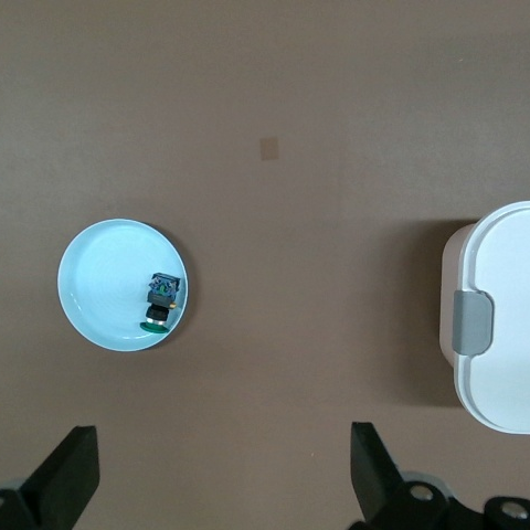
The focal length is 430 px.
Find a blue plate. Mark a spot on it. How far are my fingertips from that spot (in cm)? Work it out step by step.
Where the fingertips would meet: pixel (227, 431), depth ≈ 16.4 cm
Blue plate: pixel (109, 264), depth ≈ 60.6 cm
Ahead = object depth − fingertip depth = 60.6 − 16.4 = 44.2 cm
Right of the fingertips ≈ -19.4 cm
Down from the fingertips ≈ -7.0 cm
Distance = √(ahead² + right² + down²) = √(44.2² + (-19.4)² + (-7.0)²) = 48.8 cm
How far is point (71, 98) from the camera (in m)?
0.587
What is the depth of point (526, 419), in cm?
43.0
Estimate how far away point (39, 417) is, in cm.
64.4
